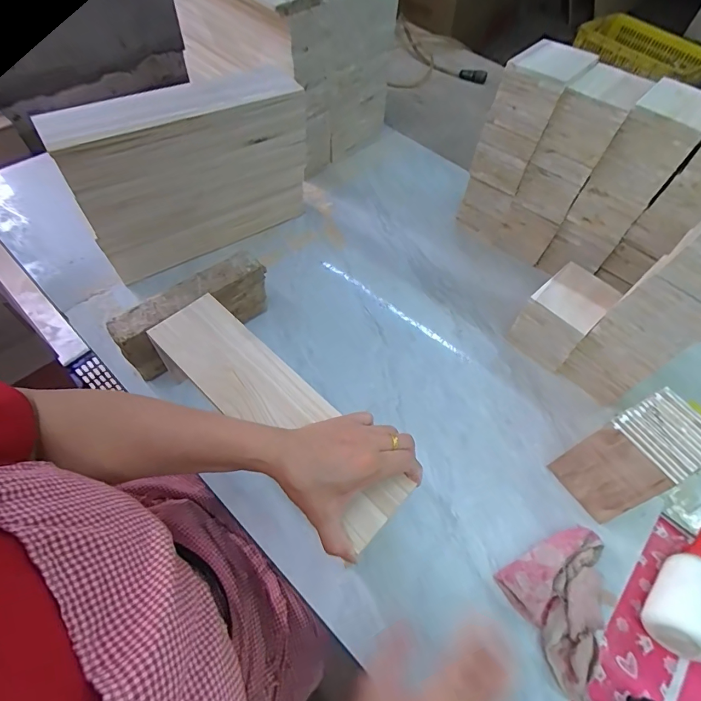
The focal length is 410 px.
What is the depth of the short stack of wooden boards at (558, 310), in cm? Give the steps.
Edge pixels: (595, 276), (525, 354)
Real span ~ 16.0 cm
Apparent span = sqrt((595 - 525)**2 + (354 - 276)**2) = 105 px
Distance = focal length * real span / apparent span = 410 * 16.0 / 105 = 62.5 cm
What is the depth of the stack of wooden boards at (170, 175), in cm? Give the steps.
Edge pixels: (50, 156), (305, 101)
Real span ~ 40.5 cm
Apparent span = sqrt((305 - 50)**2 + (156 - 101)**2) = 261 px
Distance = focal length * real span / apparent span = 410 * 40.5 / 261 = 63.6 cm
